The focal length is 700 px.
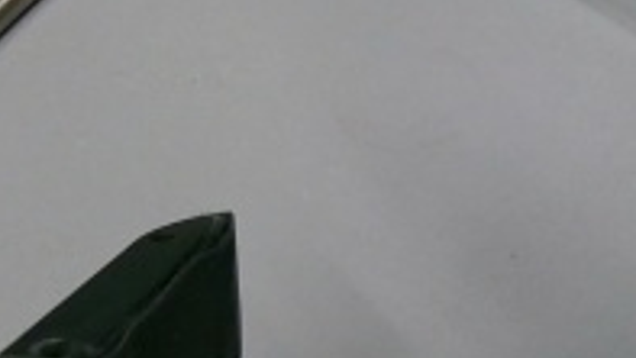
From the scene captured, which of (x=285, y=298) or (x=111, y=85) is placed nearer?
(x=285, y=298)

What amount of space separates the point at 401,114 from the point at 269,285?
57 mm

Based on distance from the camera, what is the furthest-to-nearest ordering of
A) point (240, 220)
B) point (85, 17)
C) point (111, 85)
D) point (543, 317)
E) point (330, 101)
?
point (85, 17) → point (111, 85) → point (330, 101) → point (240, 220) → point (543, 317)

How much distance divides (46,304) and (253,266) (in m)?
0.04

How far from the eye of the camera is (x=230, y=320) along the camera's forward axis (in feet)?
0.30

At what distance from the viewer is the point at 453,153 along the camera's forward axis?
16.7cm

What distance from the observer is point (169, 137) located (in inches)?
7.45

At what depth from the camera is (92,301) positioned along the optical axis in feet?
0.24

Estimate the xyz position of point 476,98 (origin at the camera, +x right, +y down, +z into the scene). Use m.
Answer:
(0.041, -0.021, 0.178)

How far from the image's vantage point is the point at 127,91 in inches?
8.03

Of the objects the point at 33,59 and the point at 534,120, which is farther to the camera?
the point at 33,59

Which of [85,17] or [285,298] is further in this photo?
[85,17]

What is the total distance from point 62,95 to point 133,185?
0.04m

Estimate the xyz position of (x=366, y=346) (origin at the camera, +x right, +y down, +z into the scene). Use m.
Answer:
(0.010, 0.033, 0.138)

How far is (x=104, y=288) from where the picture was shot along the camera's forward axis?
0.08 metres

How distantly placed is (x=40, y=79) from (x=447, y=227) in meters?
0.13

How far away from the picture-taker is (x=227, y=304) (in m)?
0.09

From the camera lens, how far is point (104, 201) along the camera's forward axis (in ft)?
0.58

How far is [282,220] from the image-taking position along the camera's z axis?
16.4cm

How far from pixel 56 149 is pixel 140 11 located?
0.06 m

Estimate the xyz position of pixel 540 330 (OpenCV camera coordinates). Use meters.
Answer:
(0.044, 0.030, 0.133)

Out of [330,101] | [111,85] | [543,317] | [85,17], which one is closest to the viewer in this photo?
[543,317]

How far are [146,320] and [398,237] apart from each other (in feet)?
0.29
